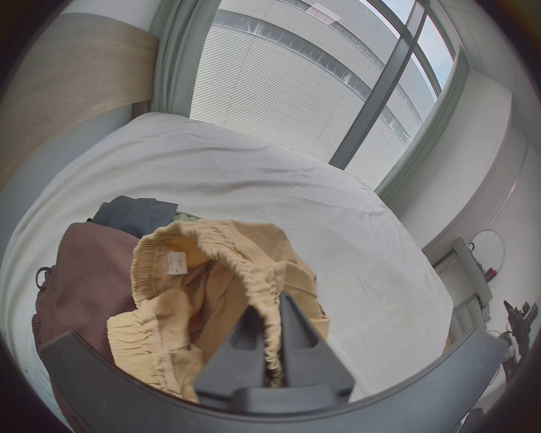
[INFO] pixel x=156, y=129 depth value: 0.47 metres
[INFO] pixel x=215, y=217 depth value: 0.30 metres
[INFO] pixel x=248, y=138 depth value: 0.80 metres
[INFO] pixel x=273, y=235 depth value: 0.22 metres
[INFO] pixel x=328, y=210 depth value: 0.52 metres
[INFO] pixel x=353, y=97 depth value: 0.94 metres
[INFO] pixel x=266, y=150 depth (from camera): 0.75 metres
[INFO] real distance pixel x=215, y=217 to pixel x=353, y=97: 1.48 metres
